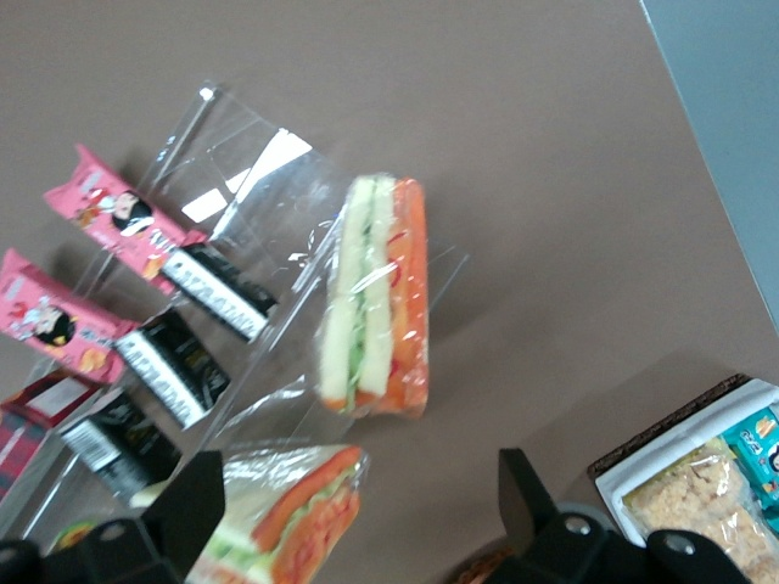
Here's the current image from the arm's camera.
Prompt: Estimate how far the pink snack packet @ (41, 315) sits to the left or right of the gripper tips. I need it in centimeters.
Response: left: 27.1

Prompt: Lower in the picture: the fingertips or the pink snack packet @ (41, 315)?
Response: the fingertips

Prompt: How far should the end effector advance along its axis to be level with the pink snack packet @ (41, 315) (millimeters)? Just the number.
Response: 214

